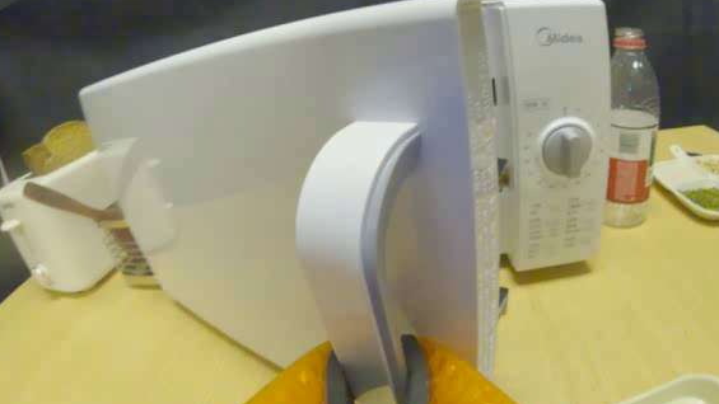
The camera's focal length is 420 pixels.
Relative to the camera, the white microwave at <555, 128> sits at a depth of 28cm.
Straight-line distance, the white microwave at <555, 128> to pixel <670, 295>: 22cm.
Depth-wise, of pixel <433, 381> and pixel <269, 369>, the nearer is pixel <433, 381>.
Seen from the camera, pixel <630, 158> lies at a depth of 35cm.
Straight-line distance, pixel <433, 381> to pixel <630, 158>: 37cm.
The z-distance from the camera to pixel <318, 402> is 10cm.
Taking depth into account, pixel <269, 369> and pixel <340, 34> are 32cm apart.
